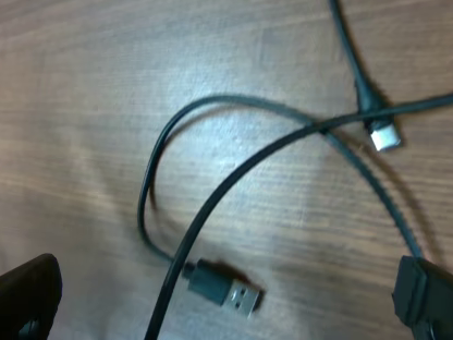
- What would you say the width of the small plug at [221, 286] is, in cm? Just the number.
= 1.5
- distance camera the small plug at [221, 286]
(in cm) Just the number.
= 15.0
